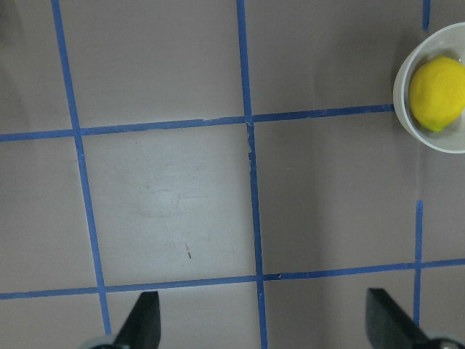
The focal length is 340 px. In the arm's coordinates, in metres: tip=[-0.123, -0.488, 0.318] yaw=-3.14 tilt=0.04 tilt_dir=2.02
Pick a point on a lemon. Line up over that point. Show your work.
Lemon: pixel (436, 95)
Going straight down, the gripper lands at: (241, 182)
Error right in the picture ≈ 0.234 m
Error up in the picture ≈ 0.112 m
Picture right, in the arm's axes = (cos(yaw), sin(yaw)) = (cos(-3.14), sin(-3.14)) = (-1.000, -0.002)
Picture up, in the arm's axes = (-sin(yaw), cos(yaw)) = (0.002, -1.000)
Move = error right * picture right + error up * picture up = 0.234 * (-1.000, -0.002) + 0.112 * (0.002, -1.000) = (-0.234, -0.112) m
New position = tip + move = (-0.123, -0.488) + (-0.234, -0.112) = (-0.357, -0.600) m
Length of the move = sqrt((-0.234)^2 + (-0.112)^2) = 0.259 m
Lined up before the move (within 0.02 m)? 0.259 >= 0.02, so no
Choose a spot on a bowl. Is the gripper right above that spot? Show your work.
Bowl: pixel (403, 109)
Going straight down, the gripper lands at: (241, 182)
Error right in the picture ≈ 0.190 m
Error up in the picture ≈ 0.096 m
Picture right, in the arm's axes = (cos(yaw), sin(yaw)) = (cos(-3.14), sin(-3.14)) = (-1.000, -0.002)
Picture up, in the arm's axes = (-sin(yaw), cos(yaw)) = (0.002, -1.000)
Move = error right * picture right + error up * picture up = 0.190 * (-1.000, -0.002) + 0.096 * (0.002, -1.000) = (-0.190, -0.096) m
New position = tip + move = (-0.123, -0.488) + (-0.190, -0.096) = (-0.313, -0.584) m
Length of the move = sqrt((-0.190)^2 + (-0.096)^2) = 0.213 m
Lined up (within 0.02 m)? 0.213 >= 0.02, so no
